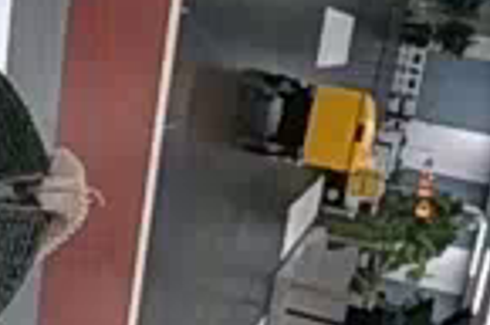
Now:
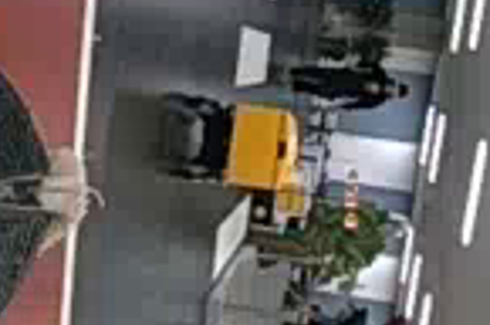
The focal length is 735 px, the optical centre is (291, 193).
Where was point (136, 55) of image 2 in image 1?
[220, 30]
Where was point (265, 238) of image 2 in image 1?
[336, 221]
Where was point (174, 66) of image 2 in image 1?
[256, 42]
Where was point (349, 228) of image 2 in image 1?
[421, 216]
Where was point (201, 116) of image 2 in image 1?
[280, 95]
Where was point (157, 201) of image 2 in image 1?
[232, 176]
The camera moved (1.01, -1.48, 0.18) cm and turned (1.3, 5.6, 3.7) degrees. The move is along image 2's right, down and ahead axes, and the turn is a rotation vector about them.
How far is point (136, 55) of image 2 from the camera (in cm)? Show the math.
Match in image 1: (220, 30)
Lens distortion: small
Without the rotation = (220, 30) rotated by (-1.3, -5.6, -3.7) degrees = (137, 52)
Shift in y = 52 - 55 = -3 px, too small to triangulate
Depth ≈ 375.5 cm
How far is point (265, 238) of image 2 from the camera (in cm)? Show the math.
Match in image 1: (336, 221)
Lens distortion: small
Without the rotation = (336, 221) rotated by (-1.3, -5.6, -3.7) degrees = (266, 237)
Shift in x = 266 - 265 = 1 px, too small to triangulate
Depth ≈ 888.3 cm
